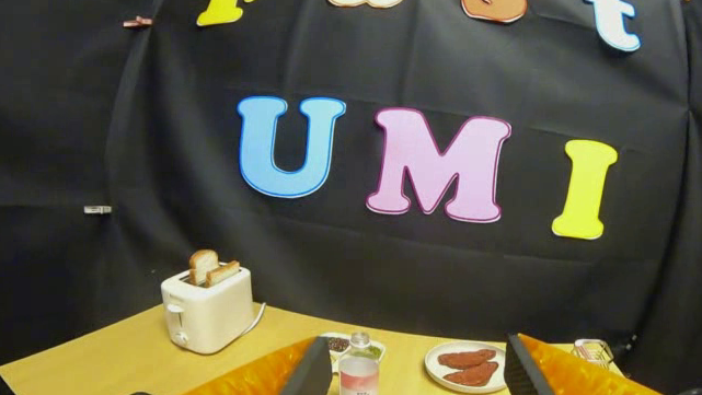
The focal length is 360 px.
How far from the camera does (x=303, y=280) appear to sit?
94.3 cm

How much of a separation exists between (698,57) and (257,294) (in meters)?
1.577

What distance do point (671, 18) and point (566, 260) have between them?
3.292 ft

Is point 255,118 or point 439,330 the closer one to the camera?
point 439,330

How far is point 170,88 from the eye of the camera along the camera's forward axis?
1043 millimetres

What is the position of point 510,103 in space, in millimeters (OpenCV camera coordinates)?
(395, -278, 813)

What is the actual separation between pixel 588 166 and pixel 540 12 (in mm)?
531

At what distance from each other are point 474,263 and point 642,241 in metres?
0.487

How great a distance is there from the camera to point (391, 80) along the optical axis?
88.2cm

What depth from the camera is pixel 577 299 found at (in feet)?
2.551

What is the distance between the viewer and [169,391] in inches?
18.29

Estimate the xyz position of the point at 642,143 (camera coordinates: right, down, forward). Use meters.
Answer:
(0.774, -0.171, 0.725)

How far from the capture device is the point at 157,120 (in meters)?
1.054

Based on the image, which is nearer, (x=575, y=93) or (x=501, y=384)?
(x=501, y=384)

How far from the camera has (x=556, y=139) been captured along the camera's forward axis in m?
0.787

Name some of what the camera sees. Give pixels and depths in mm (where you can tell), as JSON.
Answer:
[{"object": "glass cup", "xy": [593, 351]}, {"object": "small dish", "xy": [340, 345]}, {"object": "white toaster", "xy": [207, 310], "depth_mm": 619}, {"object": "white plate", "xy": [464, 368], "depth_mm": 613}]

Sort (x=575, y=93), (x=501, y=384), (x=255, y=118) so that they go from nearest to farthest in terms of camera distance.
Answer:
(x=501, y=384) < (x=575, y=93) < (x=255, y=118)

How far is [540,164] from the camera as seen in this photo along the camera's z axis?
799mm
